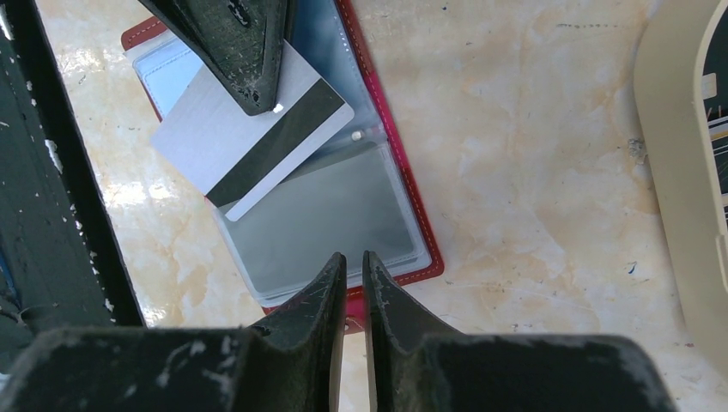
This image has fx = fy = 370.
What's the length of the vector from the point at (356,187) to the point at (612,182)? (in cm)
11.2 cm
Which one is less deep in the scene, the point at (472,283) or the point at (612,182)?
The point at (612,182)
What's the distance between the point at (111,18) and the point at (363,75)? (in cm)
12.1 cm
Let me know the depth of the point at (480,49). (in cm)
15.0 cm
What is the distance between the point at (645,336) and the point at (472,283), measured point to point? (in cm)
9.0 cm
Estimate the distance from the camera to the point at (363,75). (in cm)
15.6 cm
